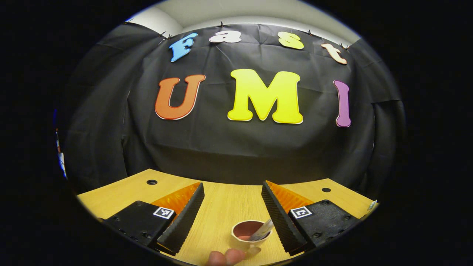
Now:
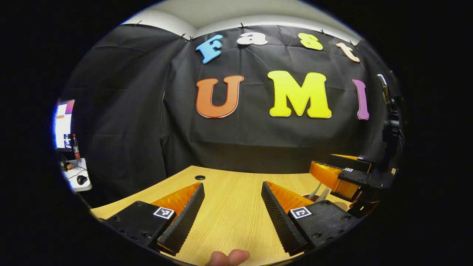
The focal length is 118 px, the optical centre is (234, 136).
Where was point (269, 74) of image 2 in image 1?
[232, 73]
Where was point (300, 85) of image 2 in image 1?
[267, 85]
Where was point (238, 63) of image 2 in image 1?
[204, 61]
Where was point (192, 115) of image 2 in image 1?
[150, 116]
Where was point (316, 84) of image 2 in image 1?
[286, 84]
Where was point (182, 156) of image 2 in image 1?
[141, 158]
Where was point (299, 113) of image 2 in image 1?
[262, 118]
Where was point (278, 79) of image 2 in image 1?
[242, 79]
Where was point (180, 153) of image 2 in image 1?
[139, 154]
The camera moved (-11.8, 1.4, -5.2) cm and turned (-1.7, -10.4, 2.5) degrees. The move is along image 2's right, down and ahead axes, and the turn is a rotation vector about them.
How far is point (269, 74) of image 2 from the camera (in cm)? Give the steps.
Same point in image 1: (232, 73)
Lens distortion: too large to triangulate
Depth by eye ≈ 54.1 cm
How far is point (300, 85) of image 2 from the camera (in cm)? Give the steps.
Same point in image 1: (267, 85)
Lens distortion: too large to triangulate
Depth by eye ≈ 50.0 cm
